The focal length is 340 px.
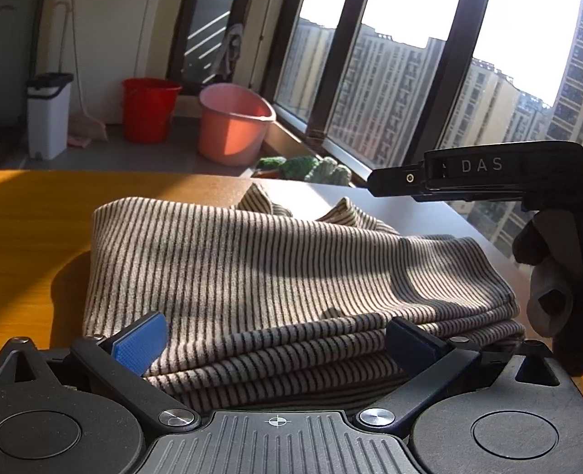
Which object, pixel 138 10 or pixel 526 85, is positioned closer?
pixel 526 85

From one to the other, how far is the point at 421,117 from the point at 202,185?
100.0 centimetres

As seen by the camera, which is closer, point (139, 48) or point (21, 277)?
point (21, 277)

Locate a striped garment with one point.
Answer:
[275,281]

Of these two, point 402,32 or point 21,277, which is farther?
point 402,32

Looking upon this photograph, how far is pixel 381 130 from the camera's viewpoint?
53.04 inches

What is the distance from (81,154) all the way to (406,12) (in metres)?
1.623

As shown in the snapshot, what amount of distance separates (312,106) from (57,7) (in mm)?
1518

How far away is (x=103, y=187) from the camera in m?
0.271

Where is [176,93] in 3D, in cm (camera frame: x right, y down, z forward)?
(-60.8, -77.3, 163.1)

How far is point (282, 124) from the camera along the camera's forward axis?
6.086 feet

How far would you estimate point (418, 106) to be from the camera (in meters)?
1.163

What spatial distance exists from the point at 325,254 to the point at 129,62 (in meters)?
1.986

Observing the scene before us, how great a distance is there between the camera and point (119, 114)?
172.6 cm

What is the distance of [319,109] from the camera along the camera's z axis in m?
1.622

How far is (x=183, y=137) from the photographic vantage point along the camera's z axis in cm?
184.7

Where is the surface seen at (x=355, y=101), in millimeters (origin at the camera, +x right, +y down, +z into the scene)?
(302, -630, 1479)

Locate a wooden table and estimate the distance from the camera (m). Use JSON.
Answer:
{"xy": [2, 226], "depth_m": 0.190}

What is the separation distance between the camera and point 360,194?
413mm
